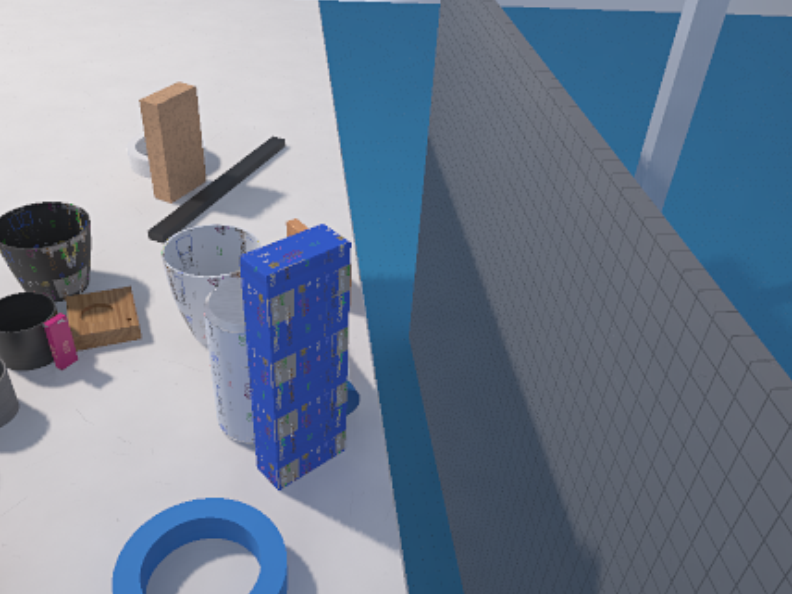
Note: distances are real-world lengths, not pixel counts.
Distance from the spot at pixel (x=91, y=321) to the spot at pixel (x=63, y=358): 5.2 centimetres
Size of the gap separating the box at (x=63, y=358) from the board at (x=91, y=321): 0.7 centimetres
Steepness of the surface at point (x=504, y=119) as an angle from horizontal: 90 deg
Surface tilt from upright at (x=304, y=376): 0 deg
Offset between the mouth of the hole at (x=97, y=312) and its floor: 0.4 centimetres
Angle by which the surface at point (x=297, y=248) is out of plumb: 90 deg
